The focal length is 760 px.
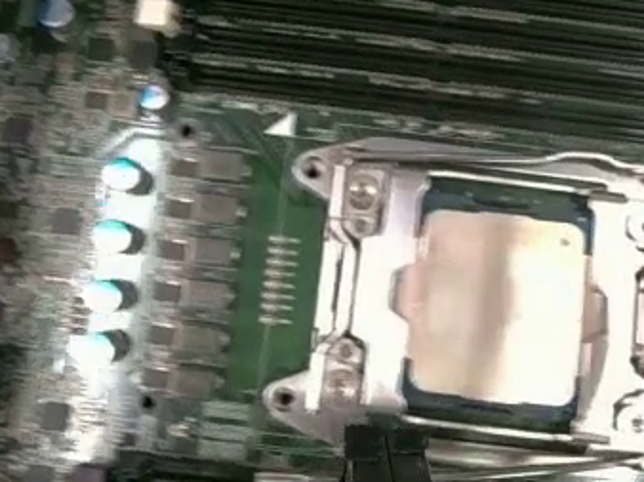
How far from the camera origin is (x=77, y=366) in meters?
0.184

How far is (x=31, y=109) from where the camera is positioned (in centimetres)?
18.7

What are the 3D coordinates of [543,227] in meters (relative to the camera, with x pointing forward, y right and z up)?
(0.179, 0.053, 0.003)

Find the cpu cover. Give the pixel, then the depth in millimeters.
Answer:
[359,221], 183 millimeters

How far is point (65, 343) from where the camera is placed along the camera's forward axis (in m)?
0.184

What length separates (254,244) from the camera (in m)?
0.185

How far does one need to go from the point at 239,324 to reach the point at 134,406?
1.22 inches

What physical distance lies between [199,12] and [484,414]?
11.7cm

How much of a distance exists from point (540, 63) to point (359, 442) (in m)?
0.103

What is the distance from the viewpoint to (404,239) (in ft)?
0.591

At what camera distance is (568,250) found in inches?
7.03

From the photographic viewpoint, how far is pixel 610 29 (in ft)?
0.614

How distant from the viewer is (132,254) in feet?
0.601

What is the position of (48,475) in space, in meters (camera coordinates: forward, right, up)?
(0.182, -0.064, -0.054)
